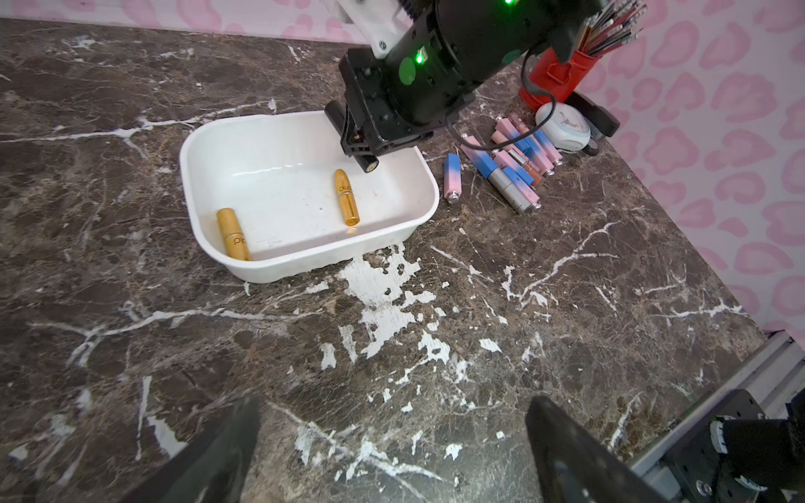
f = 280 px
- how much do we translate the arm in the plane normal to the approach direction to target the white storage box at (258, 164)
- Left by 163 mm and up by 20 mm.
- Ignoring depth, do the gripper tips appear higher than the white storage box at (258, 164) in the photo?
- No.
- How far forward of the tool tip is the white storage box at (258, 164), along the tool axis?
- 283 mm.
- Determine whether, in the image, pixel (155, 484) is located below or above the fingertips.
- Below.
